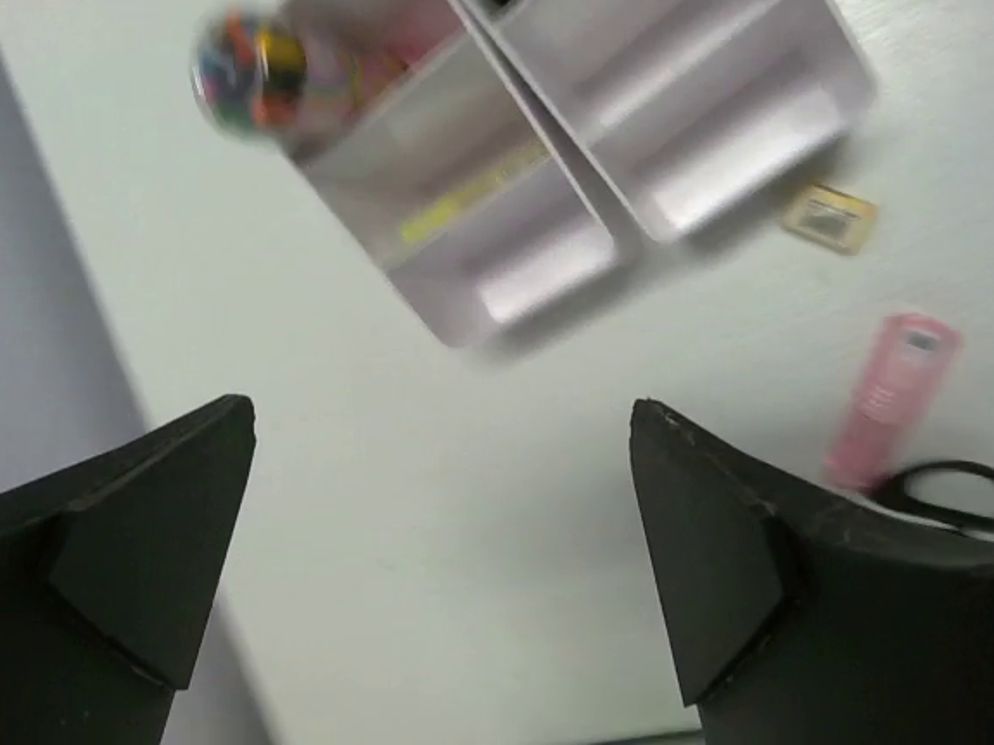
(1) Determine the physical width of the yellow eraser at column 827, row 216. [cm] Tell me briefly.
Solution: Best guess: 2.3 centimeters.
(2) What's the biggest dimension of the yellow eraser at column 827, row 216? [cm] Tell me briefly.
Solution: It's 3.4 centimeters long.
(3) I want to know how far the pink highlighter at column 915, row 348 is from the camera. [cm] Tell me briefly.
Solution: I'd say 29.0 centimeters.
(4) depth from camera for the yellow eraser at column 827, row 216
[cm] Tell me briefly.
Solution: 29.8 centimeters, roughly.
